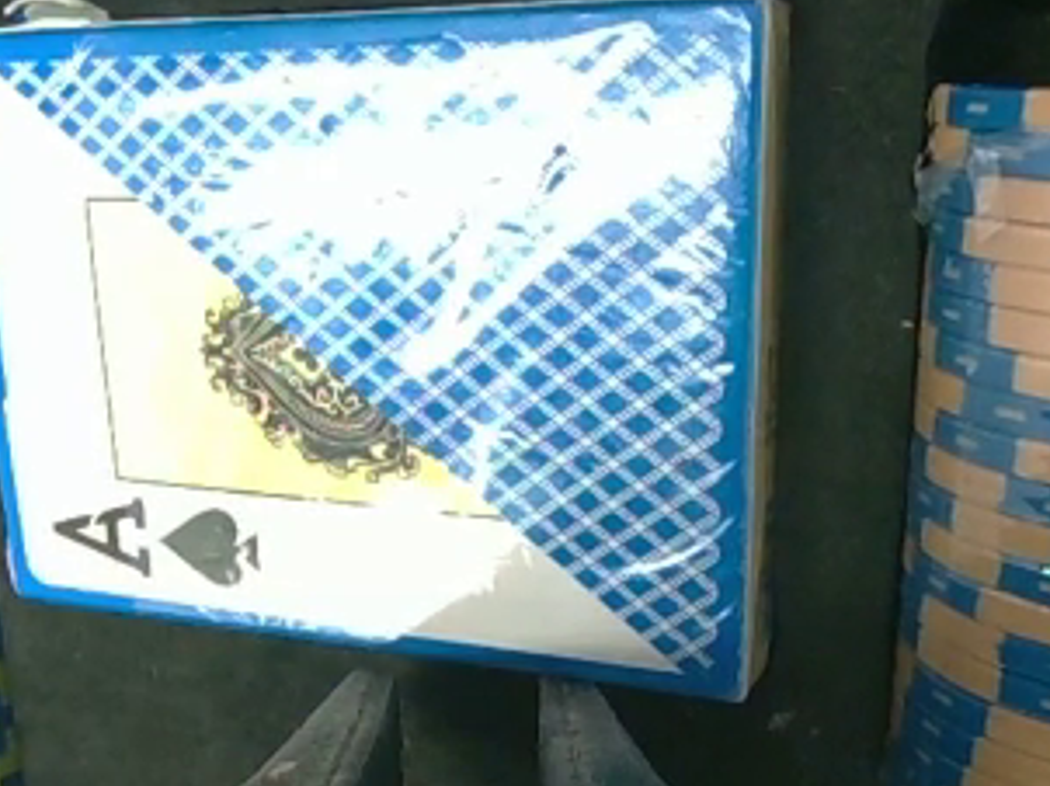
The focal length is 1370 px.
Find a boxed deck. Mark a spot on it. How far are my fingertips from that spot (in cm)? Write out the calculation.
Where the fingertips would meet: pixel (468, 703), depth ≈ 14.9 cm
Boxed deck: pixel (391, 321), depth ≈ 13.4 cm
Ahead = object depth - fingertip depth = 13.4 - 14.9 = -1.5 cm
Right of the fingertips ≈ -0.7 cm
Down from the fingertips ≈ -3.9 cm
Total distance = sqrt(ahead^2 + right^2 + down^2) = sqrt((-1.5)^2 + (-0.7)^2 + (-3.9)^2) = 4.2 cm
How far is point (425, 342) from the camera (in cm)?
13.3
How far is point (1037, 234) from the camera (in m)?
0.10
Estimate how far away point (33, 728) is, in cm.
18.3
